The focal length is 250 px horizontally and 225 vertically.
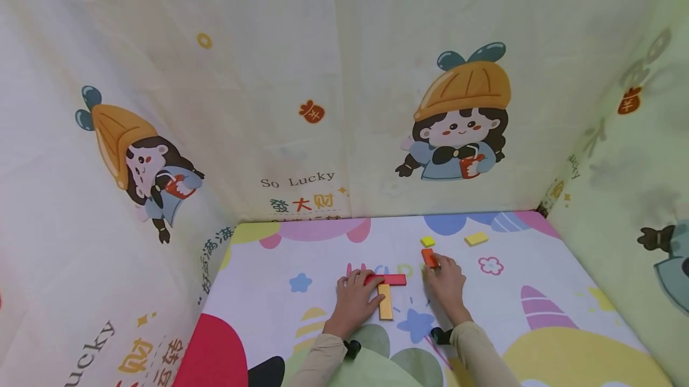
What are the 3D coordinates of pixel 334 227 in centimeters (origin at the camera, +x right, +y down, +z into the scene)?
(-3.8, 12.5, 81.4)

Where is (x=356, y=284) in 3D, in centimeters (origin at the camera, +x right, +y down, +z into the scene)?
(2.5, 24.3, 59.7)

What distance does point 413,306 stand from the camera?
60.5 cm

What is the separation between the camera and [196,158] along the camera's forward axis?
2.183 ft

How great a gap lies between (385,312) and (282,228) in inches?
16.77

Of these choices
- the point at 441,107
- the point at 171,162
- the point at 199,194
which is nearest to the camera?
the point at 441,107

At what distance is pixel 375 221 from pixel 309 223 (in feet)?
0.73

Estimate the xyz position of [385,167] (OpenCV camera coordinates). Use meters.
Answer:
(0.113, -0.081, 0.698)

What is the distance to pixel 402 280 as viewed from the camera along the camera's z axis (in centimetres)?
65.4

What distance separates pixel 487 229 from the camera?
2.467ft

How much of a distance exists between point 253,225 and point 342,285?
407 mm

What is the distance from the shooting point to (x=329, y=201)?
792 millimetres

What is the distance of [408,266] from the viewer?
684 millimetres

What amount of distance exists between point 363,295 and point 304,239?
0.930 ft

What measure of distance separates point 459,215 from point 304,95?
625mm

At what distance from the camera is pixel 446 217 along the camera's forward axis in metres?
0.81

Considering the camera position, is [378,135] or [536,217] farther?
[536,217]

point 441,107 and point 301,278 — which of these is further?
point 301,278

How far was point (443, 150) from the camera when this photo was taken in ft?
2.15

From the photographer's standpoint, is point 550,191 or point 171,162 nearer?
point 171,162

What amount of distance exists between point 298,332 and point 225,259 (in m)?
0.34

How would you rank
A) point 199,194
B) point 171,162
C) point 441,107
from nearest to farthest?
point 441,107, point 171,162, point 199,194

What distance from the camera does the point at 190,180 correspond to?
727 millimetres
